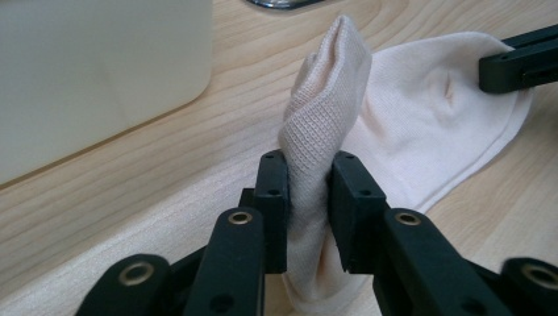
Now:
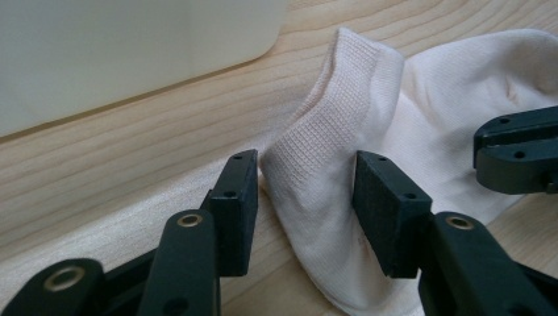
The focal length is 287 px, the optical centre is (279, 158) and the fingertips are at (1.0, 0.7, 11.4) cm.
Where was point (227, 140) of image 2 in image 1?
[165, 182]
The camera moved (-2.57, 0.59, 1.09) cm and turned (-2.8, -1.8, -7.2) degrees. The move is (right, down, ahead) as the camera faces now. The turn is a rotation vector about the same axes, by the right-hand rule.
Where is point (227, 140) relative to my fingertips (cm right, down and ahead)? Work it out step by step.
Same point in image 1: (165, 182)
Lens distortion: small
With the camera's turn undone = (165, 182) rotated by (2.8, 1.8, 7.2) degrees = (174, 154)
Disparity in x = 174 - 227 = -53 px
Pixels from centre = 174 - 279 = -105 px
Depth = (focal length * move right - pixels from centre * move ahead) / disparity = (287 * (-2.57) - (-105) * 1.09) / (-53) = (-737.59 - (-114.45)) / (-53) = -623.14 / (-53) = 11.8 cm
Right of the camera = (x - centre x) * depth / focal length = (227 - 279) * 11.8 / 287 = -2.1 cm
Down from the camera = (y - centre y) * depth / focal length = (140 - 158) * 11.8 / 287 = -0.7 cm
From the fingertips = (right, down, depth) - fingertips = (-2.1, -0.7, 11.8) - (1.0, 0.7, 11.4) = (-3.1, -1.4, 0.4) cm
Would closing now pinch that exact spot? maybe
